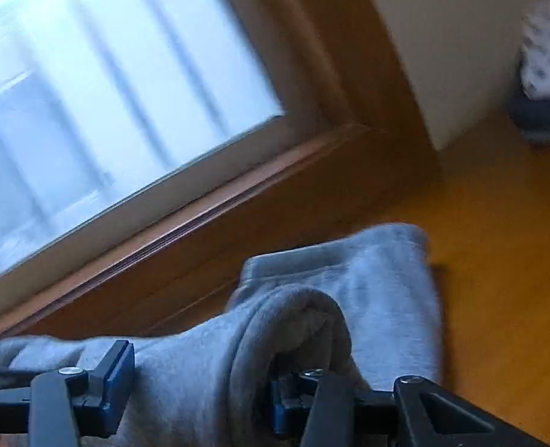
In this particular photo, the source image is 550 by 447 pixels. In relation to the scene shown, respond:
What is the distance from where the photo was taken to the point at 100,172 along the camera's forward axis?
609 mm

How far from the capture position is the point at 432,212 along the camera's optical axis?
512 mm

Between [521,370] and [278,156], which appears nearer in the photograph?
[521,370]

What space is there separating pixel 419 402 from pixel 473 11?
756 mm

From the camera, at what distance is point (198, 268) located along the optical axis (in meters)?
0.533

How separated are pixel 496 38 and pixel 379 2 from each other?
26.6 cm

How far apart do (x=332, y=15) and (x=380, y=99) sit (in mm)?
127

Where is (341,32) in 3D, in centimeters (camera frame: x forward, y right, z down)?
(55.3, 9.4, -24.6)

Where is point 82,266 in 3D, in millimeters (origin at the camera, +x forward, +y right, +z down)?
(558, -250, 55)

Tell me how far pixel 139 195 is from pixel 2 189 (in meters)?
0.202

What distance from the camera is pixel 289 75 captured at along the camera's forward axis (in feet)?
2.087

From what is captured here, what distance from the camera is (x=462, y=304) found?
0.341 metres

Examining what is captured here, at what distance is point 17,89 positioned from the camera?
541 millimetres

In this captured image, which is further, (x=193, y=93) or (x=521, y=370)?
(x=193, y=93)

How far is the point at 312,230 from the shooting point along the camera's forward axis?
579 millimetres

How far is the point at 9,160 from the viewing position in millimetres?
556

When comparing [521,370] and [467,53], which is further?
[467,53]

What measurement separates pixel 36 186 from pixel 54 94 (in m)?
0.133

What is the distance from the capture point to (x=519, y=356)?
0.263 metres

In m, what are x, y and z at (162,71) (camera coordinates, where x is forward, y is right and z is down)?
(0.611, -0.154, -0.219)

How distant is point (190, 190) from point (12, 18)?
0.360 metres
